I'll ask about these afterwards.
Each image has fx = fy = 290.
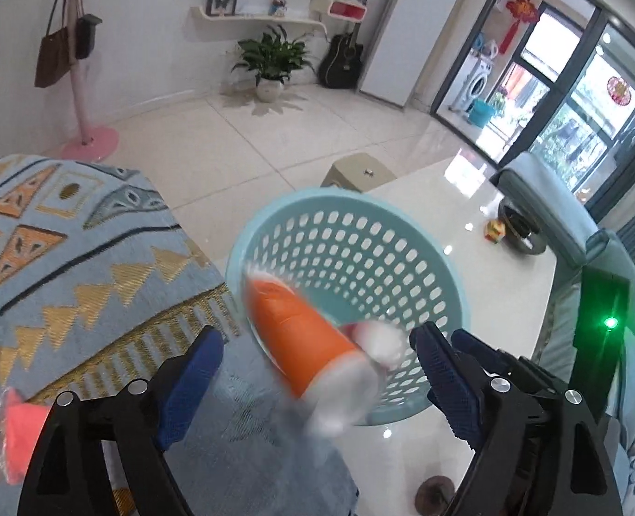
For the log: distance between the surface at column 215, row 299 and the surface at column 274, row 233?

0.178 m

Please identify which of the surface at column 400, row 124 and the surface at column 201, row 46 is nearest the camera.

the surface at column 201, row 46

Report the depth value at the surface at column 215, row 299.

0.129 m

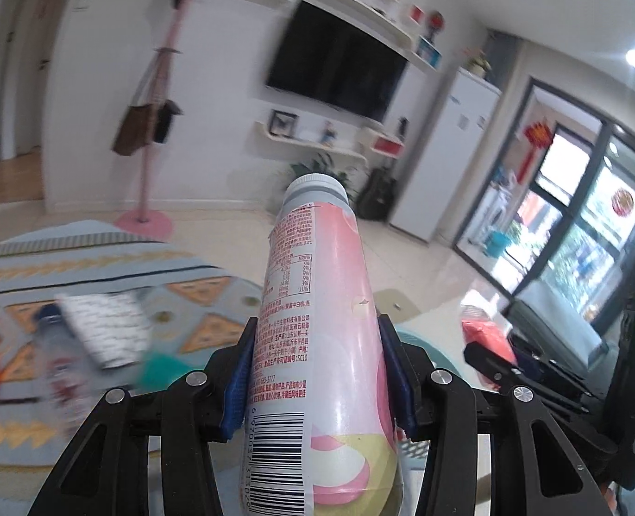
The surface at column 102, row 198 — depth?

1.342 m

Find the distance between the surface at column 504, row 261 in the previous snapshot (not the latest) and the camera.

0.757 m

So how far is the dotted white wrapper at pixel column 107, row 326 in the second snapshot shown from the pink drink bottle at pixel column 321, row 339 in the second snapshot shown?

0.216 m

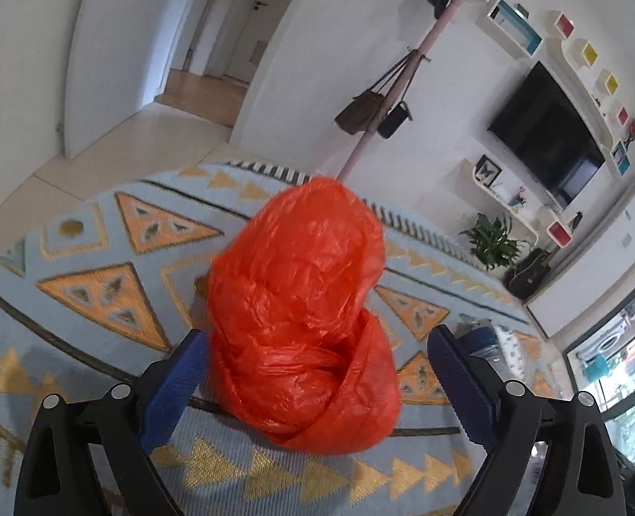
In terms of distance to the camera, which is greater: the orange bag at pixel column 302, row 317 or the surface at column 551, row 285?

the surface at column 551, row 285

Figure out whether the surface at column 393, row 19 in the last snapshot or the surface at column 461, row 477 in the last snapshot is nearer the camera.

the surface at column 461, row 477 in the last snapshot

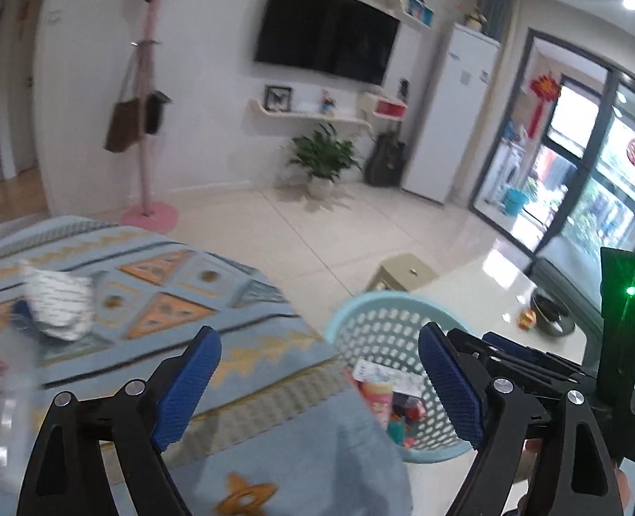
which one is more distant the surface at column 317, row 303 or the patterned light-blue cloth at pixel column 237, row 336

the surface at column 317, row 303

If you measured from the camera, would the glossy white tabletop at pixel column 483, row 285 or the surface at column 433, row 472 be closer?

the surface at column 433, row 472

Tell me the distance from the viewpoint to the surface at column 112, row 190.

1.353 m

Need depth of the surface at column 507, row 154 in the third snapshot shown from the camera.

1.488 m

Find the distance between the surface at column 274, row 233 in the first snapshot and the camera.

0.300 m

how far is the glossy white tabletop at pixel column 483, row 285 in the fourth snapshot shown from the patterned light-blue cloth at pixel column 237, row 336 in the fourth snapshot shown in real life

0.970 m

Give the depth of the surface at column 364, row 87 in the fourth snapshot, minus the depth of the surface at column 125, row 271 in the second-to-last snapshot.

1.762 m

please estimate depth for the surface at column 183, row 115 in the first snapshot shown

1.388 m

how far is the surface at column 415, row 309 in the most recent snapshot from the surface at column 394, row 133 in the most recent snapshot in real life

2.264 m

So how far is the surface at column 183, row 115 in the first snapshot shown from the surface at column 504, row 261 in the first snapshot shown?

1.737 m

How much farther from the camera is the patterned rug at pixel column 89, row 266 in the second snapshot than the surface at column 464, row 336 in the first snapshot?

0.076 m

